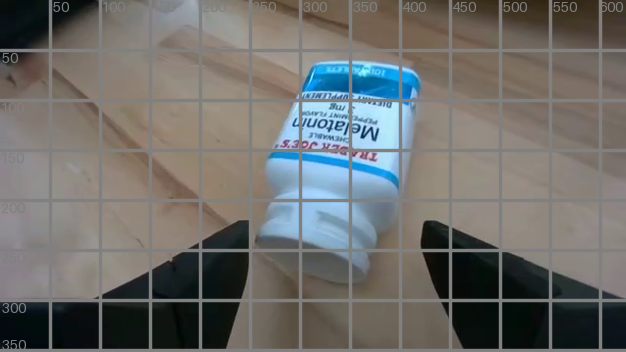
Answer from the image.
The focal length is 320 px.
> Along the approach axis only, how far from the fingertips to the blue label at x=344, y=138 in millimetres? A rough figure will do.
14 millimeters
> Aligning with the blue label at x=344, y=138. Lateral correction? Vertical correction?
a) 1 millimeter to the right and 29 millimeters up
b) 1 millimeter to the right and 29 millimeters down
a) 1 millimeter to the right and 29 millimeters up
